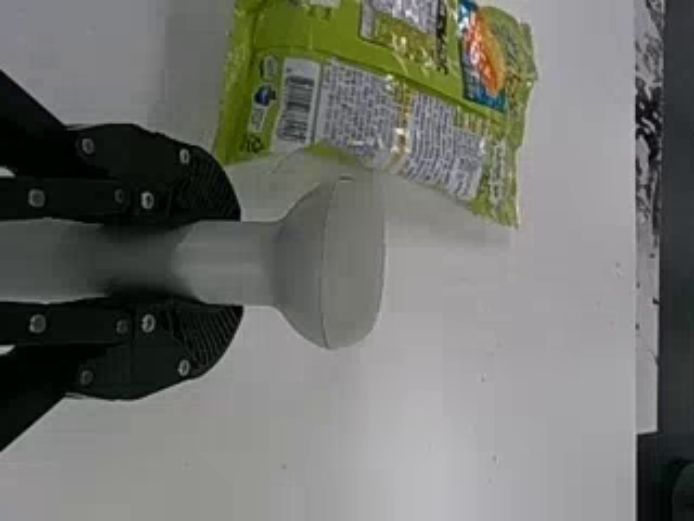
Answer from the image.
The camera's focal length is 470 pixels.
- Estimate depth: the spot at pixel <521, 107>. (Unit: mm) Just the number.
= 366
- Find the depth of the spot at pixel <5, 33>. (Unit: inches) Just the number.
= 9.4
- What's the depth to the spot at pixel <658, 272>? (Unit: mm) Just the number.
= 1763
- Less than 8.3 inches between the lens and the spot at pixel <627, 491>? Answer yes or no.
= No.
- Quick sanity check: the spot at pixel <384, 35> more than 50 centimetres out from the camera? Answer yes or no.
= No.
